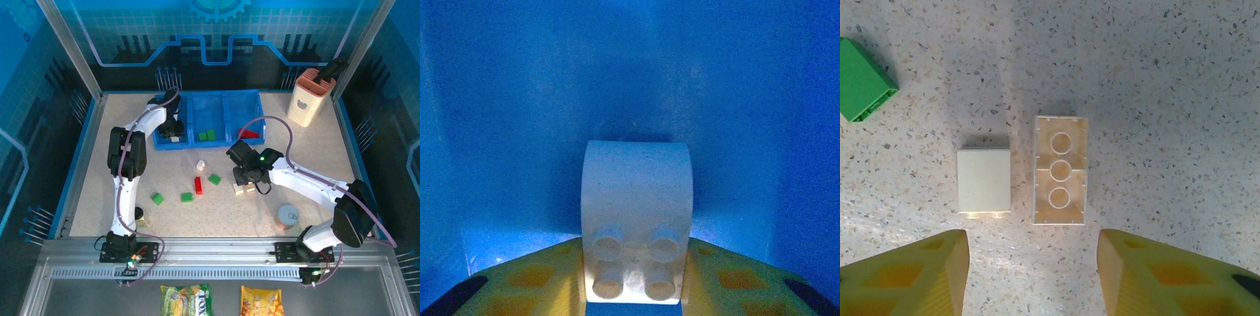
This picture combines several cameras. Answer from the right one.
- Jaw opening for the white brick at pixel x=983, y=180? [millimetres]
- ~31 mm
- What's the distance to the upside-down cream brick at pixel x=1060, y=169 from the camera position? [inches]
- ~7 in
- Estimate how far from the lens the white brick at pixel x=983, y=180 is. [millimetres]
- ~181 mm
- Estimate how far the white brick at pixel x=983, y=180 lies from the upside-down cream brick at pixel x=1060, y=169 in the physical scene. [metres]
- ~0.05 m
